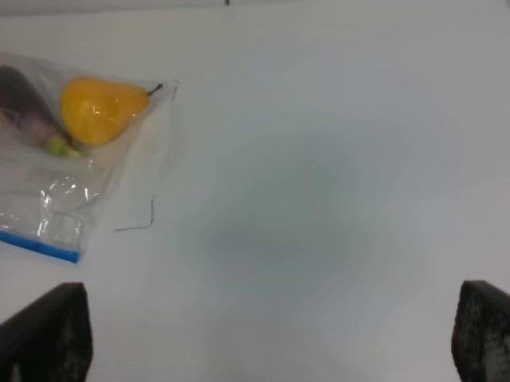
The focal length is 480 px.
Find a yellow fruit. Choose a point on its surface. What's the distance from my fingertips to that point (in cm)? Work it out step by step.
Where the fingertips would meet: at (271, 317), depth ≈ 12.0 cm
Yellow fruit: at (99, 107), depth ≈ 50.0 cm
Forward = object depth - fingertip depth = 50.0 - 12.0 = 38.0 cm
Right of the fingertips ≈ -16.4 cm
Down from the fingertips ≈ -12.0 cm
Distance = √(forward² + right² + down²) = √(38.0² + (-16.4)² + (-12.0)²) = 43.1 cm
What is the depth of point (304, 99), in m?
0.55
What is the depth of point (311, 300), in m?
0.40
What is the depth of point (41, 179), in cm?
51.8
